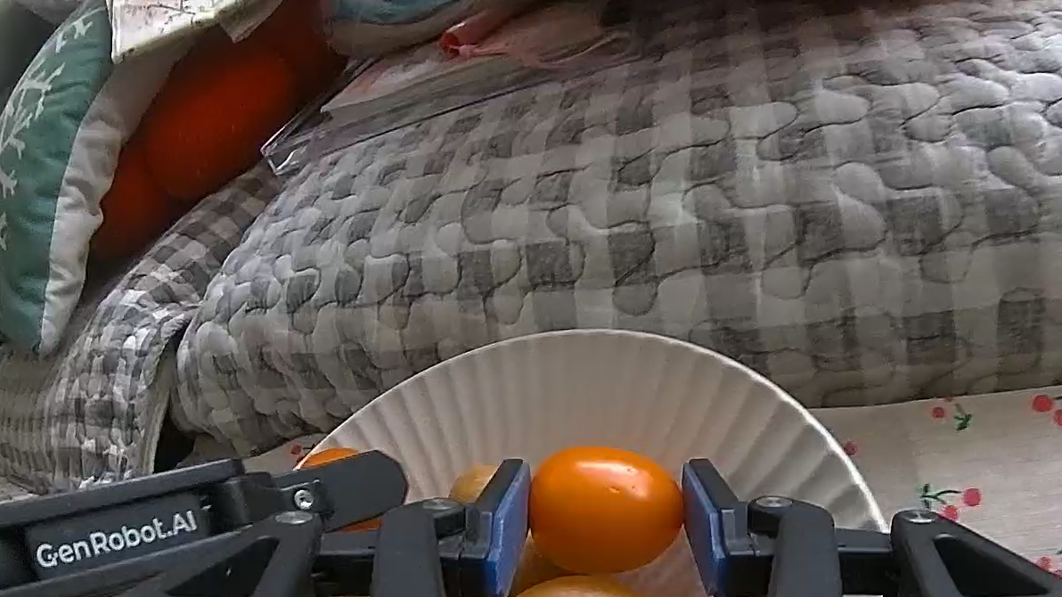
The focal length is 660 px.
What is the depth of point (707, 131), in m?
0.225
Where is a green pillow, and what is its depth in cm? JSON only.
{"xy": [68, 119], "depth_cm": 33.1}
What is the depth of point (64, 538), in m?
0.080
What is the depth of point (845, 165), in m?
0.195
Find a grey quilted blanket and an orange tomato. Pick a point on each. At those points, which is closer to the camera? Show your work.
Grey quilted blanket: pixel (949, 188), depth ≈ 17.9 cm
Orange tomato: pixel (608, 510), depth ≈ 13.4 cm
Depths: 13.4 < 17.9
Closer: orange tomato
